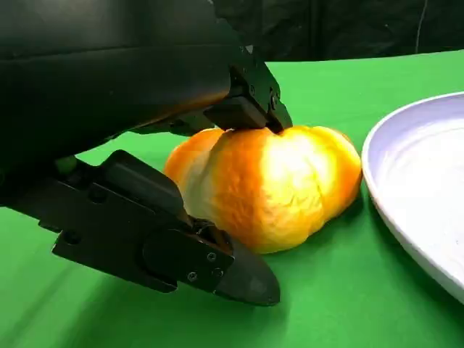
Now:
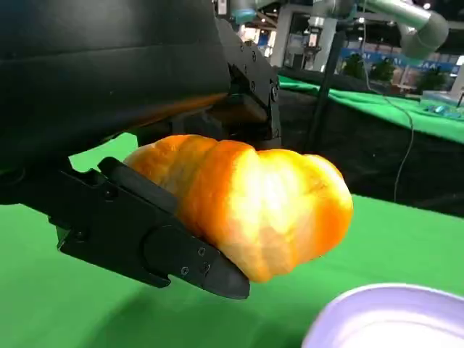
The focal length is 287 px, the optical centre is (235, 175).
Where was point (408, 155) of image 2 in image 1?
[426, 12]
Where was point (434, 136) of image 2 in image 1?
out of view
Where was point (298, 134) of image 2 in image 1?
[299, 30]
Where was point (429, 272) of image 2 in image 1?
out of view
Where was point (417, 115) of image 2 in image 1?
out of view
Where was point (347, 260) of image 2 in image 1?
[386, 109]
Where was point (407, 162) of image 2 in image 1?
[426, 20]
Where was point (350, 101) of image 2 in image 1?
out of view
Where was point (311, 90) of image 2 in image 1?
out of view
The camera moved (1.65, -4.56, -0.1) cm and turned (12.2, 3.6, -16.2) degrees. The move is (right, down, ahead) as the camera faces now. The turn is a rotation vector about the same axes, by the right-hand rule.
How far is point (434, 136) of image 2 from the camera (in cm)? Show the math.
In image 1: out of view, so can't triangulate
Depth by eye: about 66.6 cm
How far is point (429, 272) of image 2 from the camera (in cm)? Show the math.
In image 1: out of view, so can't triangulate
Depth by eye: about 25.8 cm
